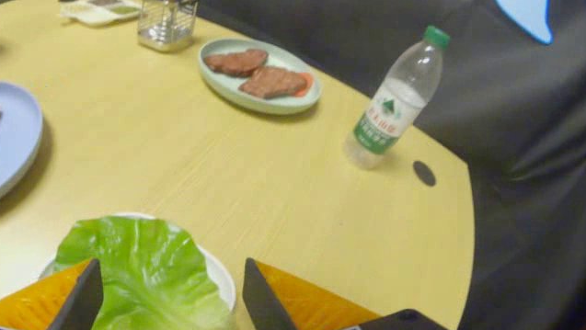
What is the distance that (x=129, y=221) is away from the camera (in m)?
0.205

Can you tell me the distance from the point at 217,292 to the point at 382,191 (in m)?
0.263

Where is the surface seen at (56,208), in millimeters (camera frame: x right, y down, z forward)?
(-206, 50, 207)

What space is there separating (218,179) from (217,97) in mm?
159

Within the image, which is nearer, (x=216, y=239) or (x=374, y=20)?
(x=216, y=239)

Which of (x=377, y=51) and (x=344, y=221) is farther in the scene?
(x=377, y=51)

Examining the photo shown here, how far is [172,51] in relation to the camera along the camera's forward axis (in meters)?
0.448

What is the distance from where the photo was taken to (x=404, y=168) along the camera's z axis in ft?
1.473

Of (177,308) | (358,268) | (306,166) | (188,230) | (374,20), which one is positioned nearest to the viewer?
(177,308)

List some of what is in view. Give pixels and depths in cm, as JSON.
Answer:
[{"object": "blue plate", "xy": [21, 153], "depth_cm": 20.3}, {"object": "lettuce leaf", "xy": [150, 286], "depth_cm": 18.2}]

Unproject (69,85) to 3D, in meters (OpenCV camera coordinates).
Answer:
(-0.293, -0.126, 0.311)

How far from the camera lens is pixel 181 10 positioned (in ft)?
1.332

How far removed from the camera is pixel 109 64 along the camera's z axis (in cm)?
37.1

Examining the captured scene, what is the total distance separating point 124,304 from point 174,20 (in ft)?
1.507

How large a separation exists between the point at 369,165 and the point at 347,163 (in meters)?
0.031

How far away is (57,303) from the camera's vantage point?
0.243 feet

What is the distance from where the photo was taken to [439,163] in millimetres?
522

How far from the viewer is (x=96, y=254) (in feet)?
0.581
